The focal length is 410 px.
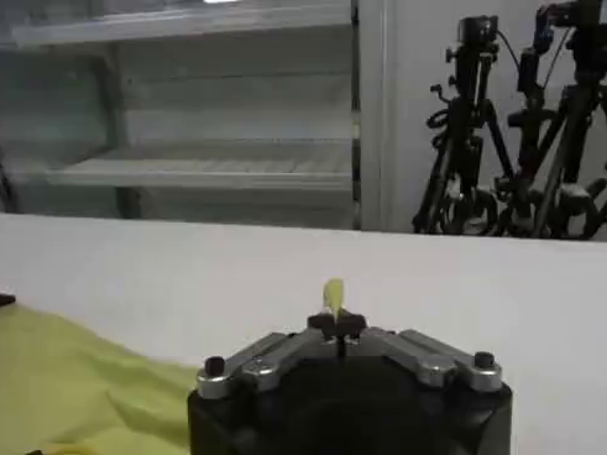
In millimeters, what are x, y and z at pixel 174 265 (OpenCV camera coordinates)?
(-147, 43, 477)

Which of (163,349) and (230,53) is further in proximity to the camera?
(230,53)

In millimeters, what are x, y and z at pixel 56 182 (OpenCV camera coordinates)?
(-717, -131, 1227)

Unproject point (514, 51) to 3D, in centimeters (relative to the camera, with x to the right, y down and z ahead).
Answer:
(65.9, -54.8, 123.9)

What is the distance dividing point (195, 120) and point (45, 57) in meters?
0.446

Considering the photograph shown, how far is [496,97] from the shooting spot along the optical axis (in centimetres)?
126.4

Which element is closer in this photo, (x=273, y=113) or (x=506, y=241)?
(x=506, y=241)

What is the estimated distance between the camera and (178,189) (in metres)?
1.507

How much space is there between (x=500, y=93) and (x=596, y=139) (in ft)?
1.076

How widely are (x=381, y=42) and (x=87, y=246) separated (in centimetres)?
99.8

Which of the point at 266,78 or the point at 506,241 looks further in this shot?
the point at 266,78

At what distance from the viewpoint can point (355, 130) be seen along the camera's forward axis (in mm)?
829

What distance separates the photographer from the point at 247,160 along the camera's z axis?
1.190 m

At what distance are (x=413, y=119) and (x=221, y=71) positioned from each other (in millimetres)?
637

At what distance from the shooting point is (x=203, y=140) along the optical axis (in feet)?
4.680

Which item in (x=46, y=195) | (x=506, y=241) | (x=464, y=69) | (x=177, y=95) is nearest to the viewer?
(x=506, y=241)

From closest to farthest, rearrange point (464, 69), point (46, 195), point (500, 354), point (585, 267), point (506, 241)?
1. point (500, 354)
2. point (585, 267)
3. point (506, 241)
4. point (464, 69)
5. point (46, 195)

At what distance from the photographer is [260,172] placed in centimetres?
105.8

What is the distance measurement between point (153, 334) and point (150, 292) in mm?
76

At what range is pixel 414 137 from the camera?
1345 mm

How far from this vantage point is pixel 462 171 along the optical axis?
91.7 cm

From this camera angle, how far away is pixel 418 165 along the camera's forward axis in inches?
53.89

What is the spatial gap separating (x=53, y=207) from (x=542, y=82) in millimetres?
1471
